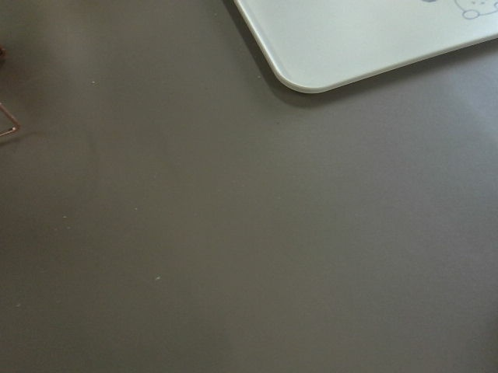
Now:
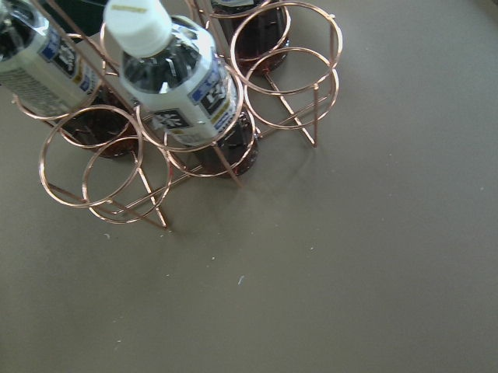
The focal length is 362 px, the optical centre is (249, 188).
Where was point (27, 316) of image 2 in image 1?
out of view
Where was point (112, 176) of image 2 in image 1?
out of view
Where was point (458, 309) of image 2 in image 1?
out of view
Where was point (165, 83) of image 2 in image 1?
out of view
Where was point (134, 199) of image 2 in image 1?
out of view
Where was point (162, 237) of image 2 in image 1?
out of view
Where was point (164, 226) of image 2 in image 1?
out of view
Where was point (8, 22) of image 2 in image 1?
out of view
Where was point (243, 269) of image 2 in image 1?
out of view
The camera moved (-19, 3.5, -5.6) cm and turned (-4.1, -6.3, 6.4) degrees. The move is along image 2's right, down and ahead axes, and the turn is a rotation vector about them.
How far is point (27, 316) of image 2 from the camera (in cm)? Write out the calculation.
Same point in image 1: out of view, so can't triangulate
Depth ≈ 37.4 cm
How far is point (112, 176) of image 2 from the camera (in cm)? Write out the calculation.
Same point in image 1: out of view, so can't triangulate
Depth ≈ 40.5 cm
